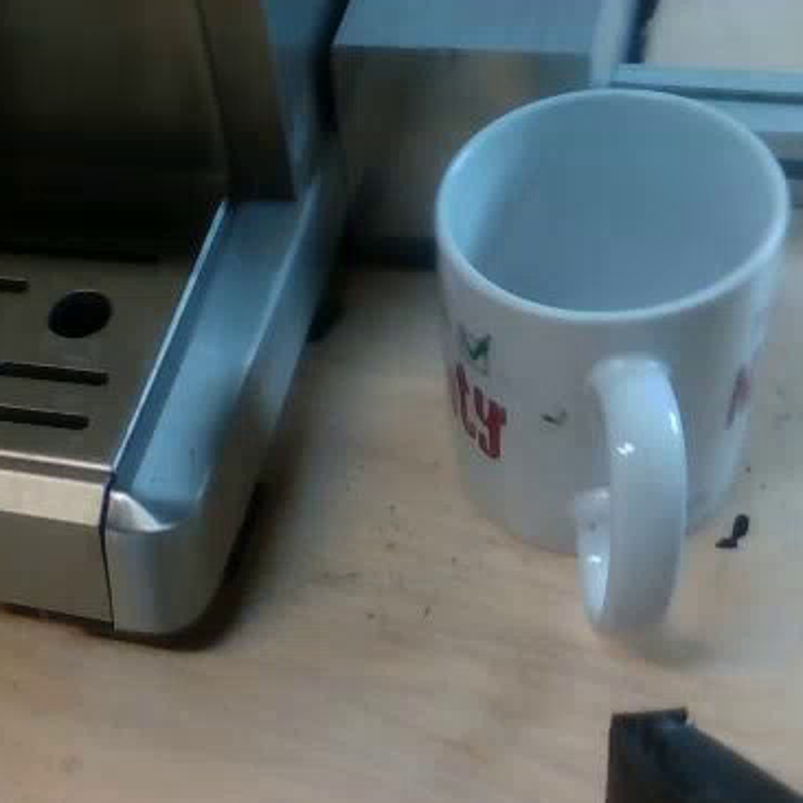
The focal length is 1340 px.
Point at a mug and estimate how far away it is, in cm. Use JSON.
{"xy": [540, 409], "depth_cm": 33.3}
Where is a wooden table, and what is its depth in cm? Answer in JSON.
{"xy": [255, 738], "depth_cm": 36.5}
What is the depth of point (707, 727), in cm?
34.5
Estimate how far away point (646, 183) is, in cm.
36.0
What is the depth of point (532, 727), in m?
0.35
